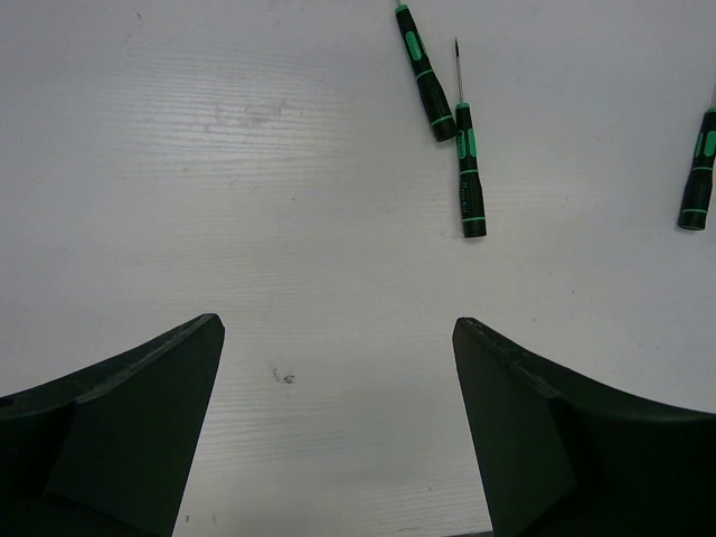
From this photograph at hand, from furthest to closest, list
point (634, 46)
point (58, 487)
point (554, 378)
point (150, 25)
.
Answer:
point (634, 46) → point (150, 25) → point (554, 378) → point (58, 487)

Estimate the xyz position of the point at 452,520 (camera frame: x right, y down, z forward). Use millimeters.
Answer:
(79, 194, 344)

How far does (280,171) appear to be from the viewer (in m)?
0.306

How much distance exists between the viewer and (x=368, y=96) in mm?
311

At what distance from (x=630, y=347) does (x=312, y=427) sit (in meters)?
0.265

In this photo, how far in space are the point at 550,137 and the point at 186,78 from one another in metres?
0.269

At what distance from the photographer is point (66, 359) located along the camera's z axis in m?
0.294

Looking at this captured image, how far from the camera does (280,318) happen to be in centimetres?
31.3

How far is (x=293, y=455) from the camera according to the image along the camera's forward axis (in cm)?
32.2

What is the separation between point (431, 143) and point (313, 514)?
0.951 ft

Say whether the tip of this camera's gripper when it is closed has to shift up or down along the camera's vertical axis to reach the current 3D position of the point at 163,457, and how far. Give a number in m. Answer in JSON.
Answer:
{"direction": "down", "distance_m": 0.028}

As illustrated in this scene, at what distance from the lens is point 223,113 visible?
298 mm

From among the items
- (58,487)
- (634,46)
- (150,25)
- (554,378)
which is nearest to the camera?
(58,487)

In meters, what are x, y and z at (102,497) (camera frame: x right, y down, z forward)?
(-0.047, 0.042, 0.081)

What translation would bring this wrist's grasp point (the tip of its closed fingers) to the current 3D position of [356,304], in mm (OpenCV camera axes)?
(8, 5, 171)

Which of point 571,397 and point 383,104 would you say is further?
point 383,104

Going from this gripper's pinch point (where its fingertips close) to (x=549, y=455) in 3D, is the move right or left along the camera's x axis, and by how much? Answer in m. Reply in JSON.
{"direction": "right", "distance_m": 0.042}

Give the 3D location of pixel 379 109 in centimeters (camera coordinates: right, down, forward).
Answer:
(1.9, -11.9, 31.3)

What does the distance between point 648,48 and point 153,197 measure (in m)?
0.390

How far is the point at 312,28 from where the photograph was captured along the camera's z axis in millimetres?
302

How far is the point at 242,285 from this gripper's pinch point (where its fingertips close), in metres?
0.175

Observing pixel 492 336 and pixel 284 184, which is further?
pixel 284 184

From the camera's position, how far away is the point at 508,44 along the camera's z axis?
32.3cm

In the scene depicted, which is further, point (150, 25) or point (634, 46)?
point (634, 46)

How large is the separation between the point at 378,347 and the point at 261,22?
0.796 feet

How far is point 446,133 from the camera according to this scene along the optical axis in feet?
1.015

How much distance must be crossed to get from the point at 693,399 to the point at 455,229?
0.842ft
